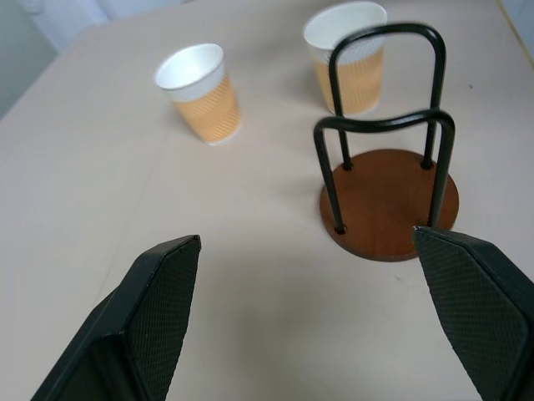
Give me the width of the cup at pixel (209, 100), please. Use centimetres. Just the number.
6.2

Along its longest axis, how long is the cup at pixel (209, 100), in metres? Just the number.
0.100

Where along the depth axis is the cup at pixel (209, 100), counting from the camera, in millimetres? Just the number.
334

